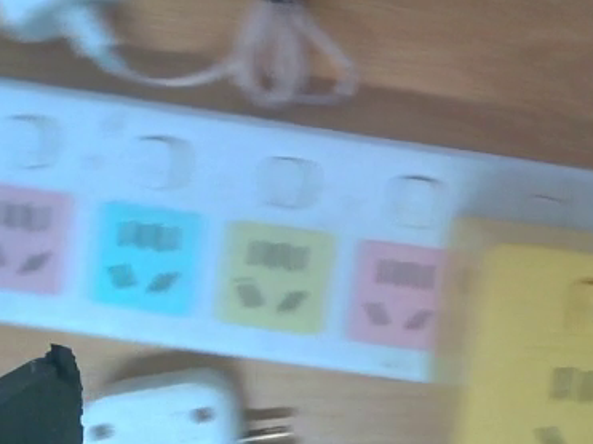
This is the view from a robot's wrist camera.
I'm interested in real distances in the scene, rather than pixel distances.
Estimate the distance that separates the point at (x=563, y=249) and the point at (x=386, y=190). ~70 millimetres
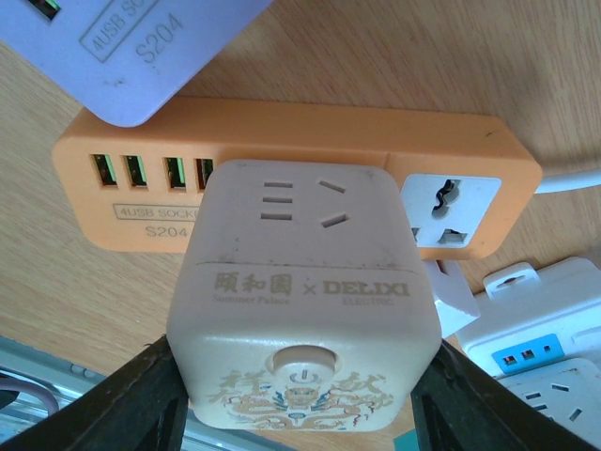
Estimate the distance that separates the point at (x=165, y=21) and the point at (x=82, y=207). ~68 millimetres
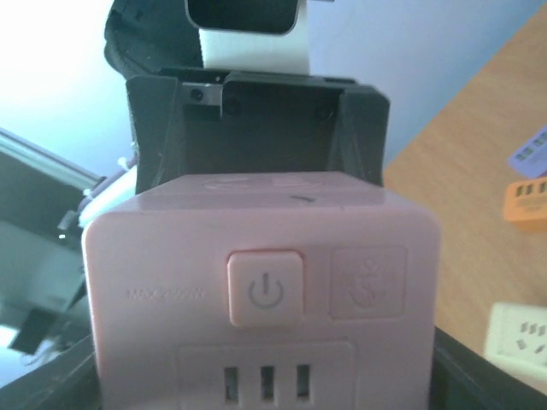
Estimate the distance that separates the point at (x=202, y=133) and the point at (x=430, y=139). ~540 millimetres
